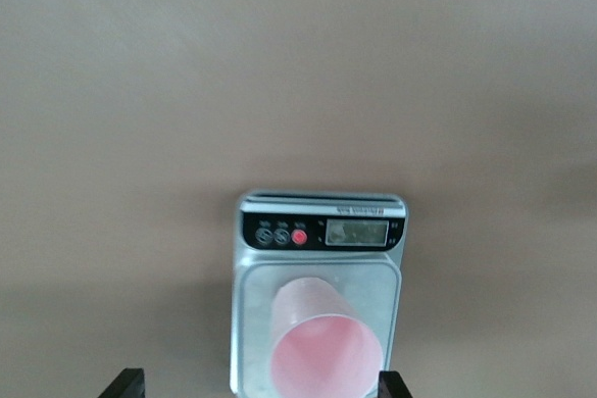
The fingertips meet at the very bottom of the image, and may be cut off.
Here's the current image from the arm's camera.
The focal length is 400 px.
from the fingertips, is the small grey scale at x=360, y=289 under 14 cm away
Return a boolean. false
